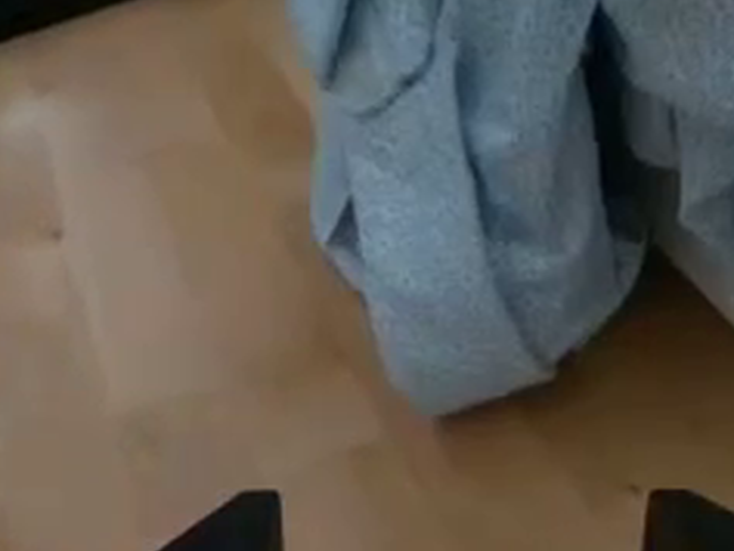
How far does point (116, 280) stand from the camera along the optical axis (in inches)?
17.33

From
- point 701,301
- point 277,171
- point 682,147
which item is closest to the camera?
point 682,147

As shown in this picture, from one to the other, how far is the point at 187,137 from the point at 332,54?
0.219 meters

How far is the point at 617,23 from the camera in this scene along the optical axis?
24.7 centimetres

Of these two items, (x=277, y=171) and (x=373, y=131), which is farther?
(x=277, y=171)

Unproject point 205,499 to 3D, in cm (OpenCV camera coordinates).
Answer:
(-5.5, 7.6, 33.6)

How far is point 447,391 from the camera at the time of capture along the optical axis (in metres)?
0.315

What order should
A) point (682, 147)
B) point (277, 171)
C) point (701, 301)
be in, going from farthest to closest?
point (277, 171) > point (701, 301) > point (682, 147)

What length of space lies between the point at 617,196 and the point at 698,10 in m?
0.114

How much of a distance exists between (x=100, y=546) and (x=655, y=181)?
22.1 centimetres

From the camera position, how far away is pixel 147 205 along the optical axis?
482 mm

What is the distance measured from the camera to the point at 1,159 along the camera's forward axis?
54.3 cm

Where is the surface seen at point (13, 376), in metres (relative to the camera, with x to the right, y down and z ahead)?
(-0.142, 0.041, 0.403)

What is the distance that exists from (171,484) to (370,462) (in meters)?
0.070

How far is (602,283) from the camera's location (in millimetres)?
311

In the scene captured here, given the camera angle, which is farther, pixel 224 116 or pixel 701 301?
pixel 224 116

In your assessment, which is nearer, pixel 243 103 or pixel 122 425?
pixel 122 425

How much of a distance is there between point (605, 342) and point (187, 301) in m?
0.172

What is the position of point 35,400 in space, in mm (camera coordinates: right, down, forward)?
(-129, 49, 389)

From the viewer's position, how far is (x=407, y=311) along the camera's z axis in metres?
0.302

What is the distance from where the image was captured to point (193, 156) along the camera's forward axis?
0.509 meters

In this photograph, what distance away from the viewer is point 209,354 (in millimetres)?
391

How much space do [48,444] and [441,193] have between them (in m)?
0.182
